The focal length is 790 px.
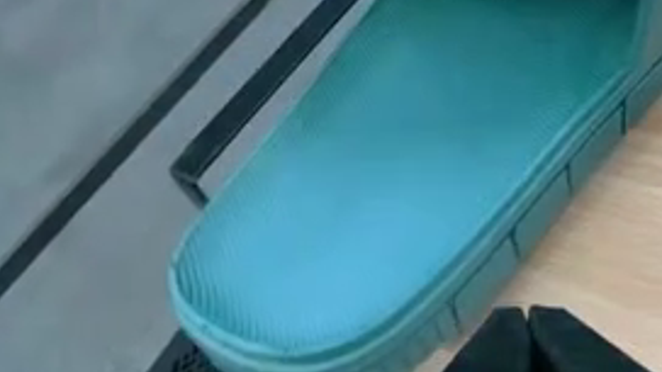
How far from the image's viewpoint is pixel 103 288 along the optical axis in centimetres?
174.6

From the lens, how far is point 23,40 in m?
2.458

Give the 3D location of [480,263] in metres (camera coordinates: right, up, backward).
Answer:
(0.037, -0.019, -0.188)

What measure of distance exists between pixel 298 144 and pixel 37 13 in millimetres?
2495

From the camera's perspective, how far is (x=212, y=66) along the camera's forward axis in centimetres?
204.9

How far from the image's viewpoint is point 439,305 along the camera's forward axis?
185 millimetres

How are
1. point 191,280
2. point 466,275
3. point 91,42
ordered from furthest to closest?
point 91,42 > point 191,280 > point 466,275

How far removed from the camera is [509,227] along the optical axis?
19.0 centimetres

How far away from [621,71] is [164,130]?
1842 millimetres

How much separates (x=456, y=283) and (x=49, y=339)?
5.498 feet

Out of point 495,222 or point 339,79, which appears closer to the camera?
point 495,222

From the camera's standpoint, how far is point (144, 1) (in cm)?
234.7

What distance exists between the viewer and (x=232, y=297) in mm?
205

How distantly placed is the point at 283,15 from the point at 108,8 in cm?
61.1

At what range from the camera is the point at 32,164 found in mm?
2093

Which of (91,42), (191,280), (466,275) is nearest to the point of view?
(466,275)

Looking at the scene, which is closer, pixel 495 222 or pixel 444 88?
pixel 495 222

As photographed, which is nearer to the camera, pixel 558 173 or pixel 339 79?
pixel 558 173

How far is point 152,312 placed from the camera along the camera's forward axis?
5.431 feet

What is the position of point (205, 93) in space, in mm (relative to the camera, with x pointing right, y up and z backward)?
(-296, 224, -2002)

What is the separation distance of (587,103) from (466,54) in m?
0.041

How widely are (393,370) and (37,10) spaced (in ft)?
8.382

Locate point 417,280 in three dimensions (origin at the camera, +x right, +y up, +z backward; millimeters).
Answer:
(21, -22, -185)
